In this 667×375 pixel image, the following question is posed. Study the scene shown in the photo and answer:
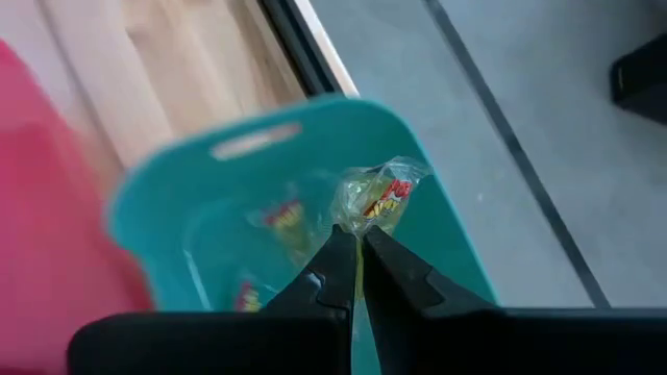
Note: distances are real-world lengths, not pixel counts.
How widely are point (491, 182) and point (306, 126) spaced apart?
4.494 ft

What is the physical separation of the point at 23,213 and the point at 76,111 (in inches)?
2.62

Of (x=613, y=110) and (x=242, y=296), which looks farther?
(x=613, y=110)

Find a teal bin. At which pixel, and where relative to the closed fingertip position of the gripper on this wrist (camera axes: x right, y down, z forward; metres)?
[208, 188], offset (-0.079, -0.018, 0.078)

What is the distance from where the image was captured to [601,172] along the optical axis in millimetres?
1570

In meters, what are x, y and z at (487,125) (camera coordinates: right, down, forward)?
(0.663, -0.261, 1.448)

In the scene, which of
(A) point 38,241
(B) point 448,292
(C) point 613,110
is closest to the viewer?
(B) point 448,292

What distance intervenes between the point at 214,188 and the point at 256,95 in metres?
0.088

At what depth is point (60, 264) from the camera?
18.7 centimetres

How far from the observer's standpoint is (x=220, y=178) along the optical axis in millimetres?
185

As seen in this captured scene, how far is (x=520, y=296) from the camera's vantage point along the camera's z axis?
1.280 metres

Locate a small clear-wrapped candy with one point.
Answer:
[377,196]

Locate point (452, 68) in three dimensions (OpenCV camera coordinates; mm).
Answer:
(528, -518, 1481)

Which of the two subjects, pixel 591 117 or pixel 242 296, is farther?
pixel 591 117

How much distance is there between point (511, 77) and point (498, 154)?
1.366 ft

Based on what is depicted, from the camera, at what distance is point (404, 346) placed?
6.8 cm

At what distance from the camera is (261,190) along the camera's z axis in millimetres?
217

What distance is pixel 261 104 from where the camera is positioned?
9.67 inches

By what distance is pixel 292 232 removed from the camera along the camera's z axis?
0.213 meters
